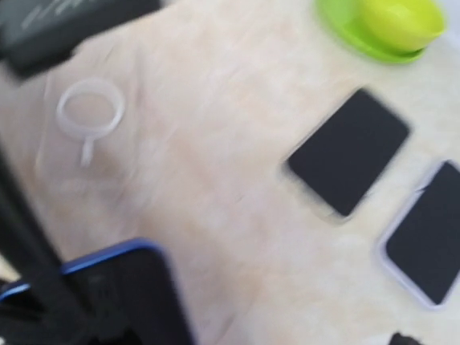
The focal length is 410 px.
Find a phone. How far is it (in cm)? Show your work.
Location: (339, 162)
Endpoints: (322, 125), (379, 175)
Apparent span = sqrt((379 - 322)**2 + (175 - 125)**2) = 76 px
Physical span ~ 6.7 cm
Depth = focal length * physical span / apparent span = 410 * 6.7 / 76 = 36.1 cm
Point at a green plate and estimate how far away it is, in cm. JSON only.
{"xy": [337, 4], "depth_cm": 47.2}
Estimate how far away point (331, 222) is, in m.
0.322
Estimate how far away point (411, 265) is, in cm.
30.0
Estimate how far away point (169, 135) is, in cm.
33.9
